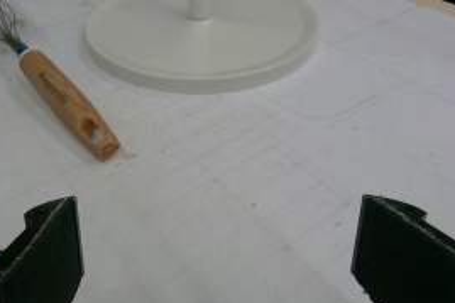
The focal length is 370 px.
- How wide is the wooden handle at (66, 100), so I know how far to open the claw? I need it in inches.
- 0.8 in
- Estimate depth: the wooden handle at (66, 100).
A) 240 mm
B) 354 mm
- A
